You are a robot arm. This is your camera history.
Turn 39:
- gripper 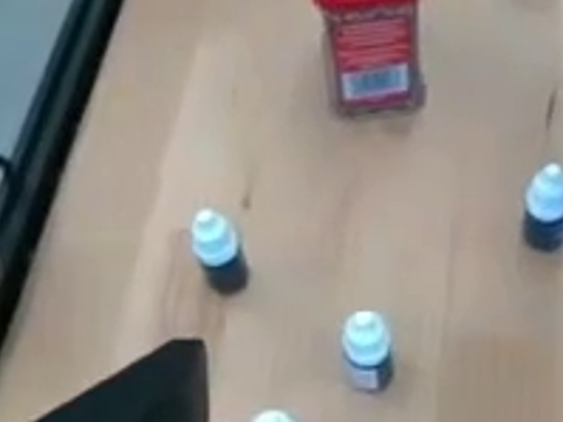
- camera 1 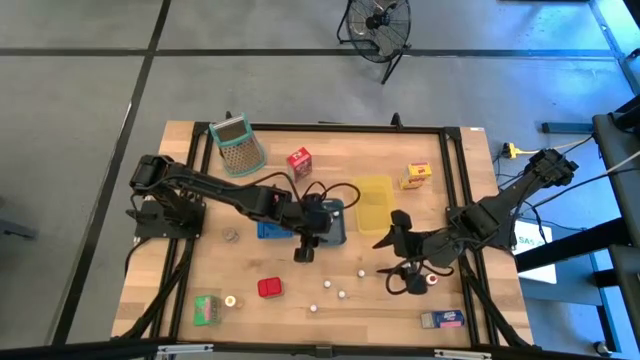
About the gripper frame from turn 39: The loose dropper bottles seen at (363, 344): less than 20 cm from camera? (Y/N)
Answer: N
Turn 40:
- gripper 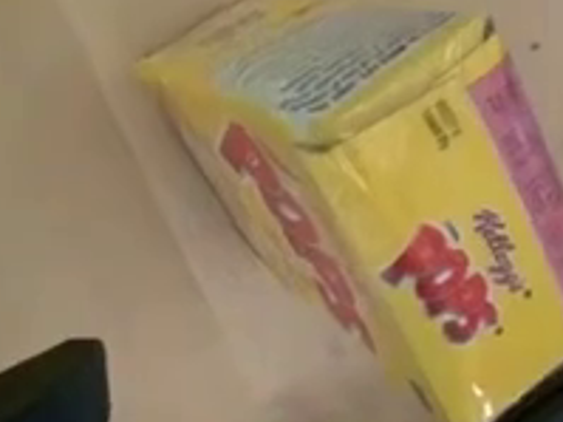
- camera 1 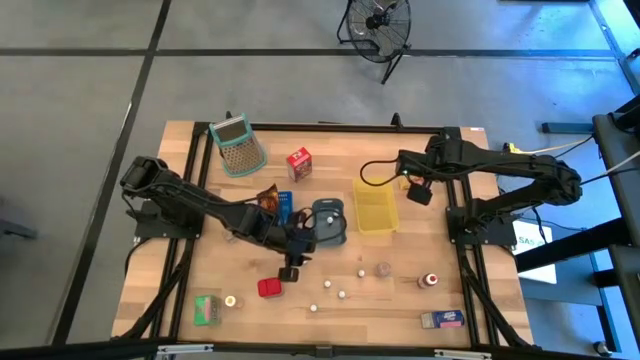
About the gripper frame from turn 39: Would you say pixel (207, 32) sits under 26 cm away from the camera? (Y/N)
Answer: N
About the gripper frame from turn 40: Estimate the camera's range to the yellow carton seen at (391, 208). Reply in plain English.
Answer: It's roughly 15.3 cm from the lens.
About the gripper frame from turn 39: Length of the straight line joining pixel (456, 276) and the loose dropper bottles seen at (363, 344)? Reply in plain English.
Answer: I'd say 7.3 cm.
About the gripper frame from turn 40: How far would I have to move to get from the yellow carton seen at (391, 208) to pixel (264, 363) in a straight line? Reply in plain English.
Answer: It comes to 14.5 cm.
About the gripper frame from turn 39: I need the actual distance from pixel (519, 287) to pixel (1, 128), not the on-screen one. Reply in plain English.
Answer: About 138.3 cm apart.
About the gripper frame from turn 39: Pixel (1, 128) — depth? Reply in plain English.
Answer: Close to 163.1 cm.
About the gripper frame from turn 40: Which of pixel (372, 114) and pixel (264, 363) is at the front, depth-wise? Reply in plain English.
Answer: Pixel (372, 114) is closer to the camera.
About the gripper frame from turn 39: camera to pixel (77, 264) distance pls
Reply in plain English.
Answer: Maybe 42.8 cm.
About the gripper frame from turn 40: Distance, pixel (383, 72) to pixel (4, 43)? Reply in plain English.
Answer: My estimate is 12.6 cm.
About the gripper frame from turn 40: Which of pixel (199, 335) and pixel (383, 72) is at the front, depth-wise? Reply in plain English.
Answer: The closer one is pixel (383, 72).
